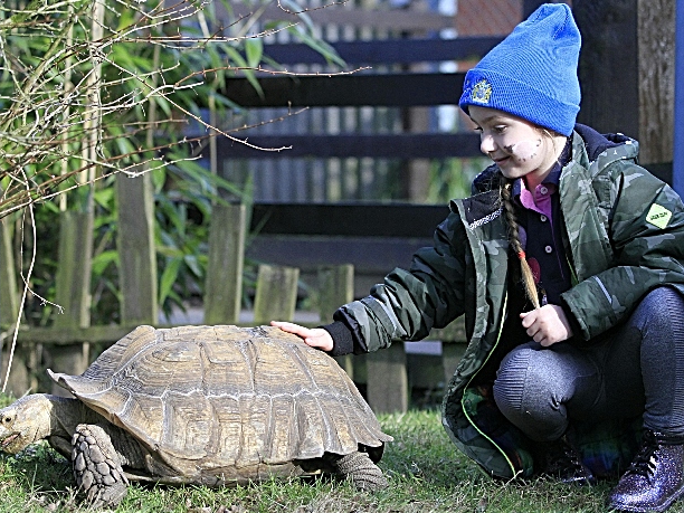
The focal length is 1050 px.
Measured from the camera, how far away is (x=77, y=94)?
3.10 meters

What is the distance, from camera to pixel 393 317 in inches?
140

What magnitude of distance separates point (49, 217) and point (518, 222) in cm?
360

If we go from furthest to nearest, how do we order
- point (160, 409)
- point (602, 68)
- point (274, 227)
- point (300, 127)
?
point (300, 127) → point (274, 227) → point (602, 68) → point (160, 409)

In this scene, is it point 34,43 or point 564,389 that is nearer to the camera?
point 564,389

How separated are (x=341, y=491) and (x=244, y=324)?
2499 mm

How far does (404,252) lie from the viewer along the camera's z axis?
6934 mm

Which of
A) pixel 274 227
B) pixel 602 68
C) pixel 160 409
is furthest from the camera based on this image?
pixel 274 227

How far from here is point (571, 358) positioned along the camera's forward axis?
3.45 metres

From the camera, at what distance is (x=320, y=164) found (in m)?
11.8

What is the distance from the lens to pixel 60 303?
5662 millimetres

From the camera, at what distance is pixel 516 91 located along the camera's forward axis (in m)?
3.35

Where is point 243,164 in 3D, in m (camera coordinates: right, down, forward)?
(-1.00, -0.93, 10.63)

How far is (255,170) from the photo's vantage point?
35.9 feet

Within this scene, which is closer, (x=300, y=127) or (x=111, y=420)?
(x=111, y=420)

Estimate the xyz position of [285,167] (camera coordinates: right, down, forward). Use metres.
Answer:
(-0.61, -0.96, 11.33)

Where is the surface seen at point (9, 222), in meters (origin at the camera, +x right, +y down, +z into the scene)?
(-1.85, -0.19, 5.84)

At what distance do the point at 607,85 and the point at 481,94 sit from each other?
1.83m

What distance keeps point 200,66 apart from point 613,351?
4064 millimetres

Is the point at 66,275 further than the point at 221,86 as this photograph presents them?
No

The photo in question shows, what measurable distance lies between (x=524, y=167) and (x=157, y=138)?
12.8ft

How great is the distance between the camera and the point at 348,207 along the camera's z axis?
6.90 metres

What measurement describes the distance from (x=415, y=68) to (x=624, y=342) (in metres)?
9.30
